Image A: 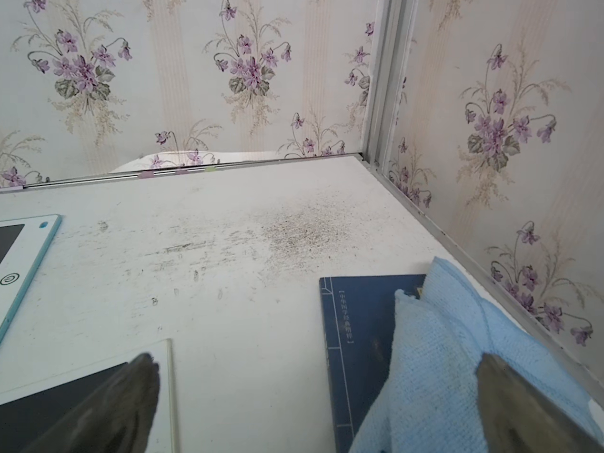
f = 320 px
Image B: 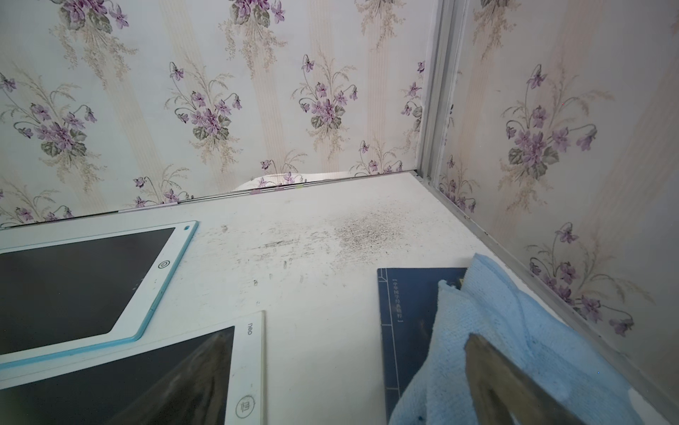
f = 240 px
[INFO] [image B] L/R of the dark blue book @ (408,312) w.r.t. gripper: Right.
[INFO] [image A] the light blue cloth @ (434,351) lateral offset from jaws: 0.073 m to the right.
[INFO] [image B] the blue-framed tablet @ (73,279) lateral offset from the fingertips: 0.332 m to the left.
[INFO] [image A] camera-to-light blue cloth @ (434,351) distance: 0.189 m.
